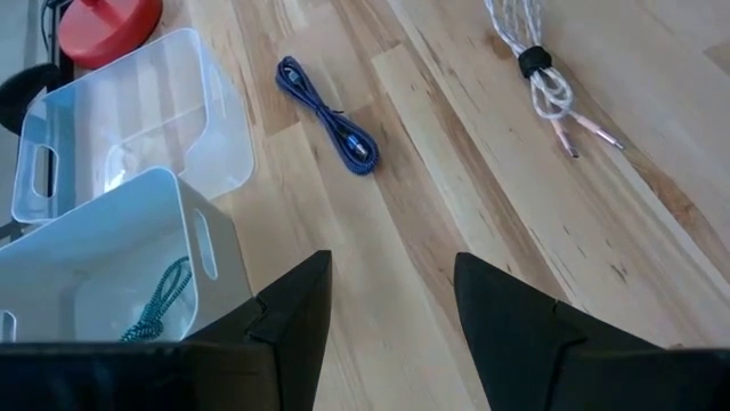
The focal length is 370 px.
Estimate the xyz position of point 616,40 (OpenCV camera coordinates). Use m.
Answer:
(0.210, -0.142, 0.308)

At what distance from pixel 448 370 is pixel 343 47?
12.75 inches

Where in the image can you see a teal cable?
[160, 303]

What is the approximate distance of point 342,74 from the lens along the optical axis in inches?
14.80

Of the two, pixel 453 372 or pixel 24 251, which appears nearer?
pixel 453 372

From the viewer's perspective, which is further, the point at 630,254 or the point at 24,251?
the point at 24,251

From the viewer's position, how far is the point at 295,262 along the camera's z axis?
0.32 metres

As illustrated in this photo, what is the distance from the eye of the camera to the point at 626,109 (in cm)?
28.5

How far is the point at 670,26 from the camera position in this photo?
299mm

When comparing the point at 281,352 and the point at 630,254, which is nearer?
the point at 281,352

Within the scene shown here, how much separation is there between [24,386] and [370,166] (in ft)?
0.94

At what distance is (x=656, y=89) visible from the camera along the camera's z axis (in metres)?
0.28

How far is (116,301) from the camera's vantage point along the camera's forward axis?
1.131 ft

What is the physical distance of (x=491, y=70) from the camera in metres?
0.33

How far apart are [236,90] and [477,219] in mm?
291

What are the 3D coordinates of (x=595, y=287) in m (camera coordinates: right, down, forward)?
(0.155, 0.053, 0.248)

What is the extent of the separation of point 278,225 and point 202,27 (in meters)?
0.31

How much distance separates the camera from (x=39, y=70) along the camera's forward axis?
470 millimetres
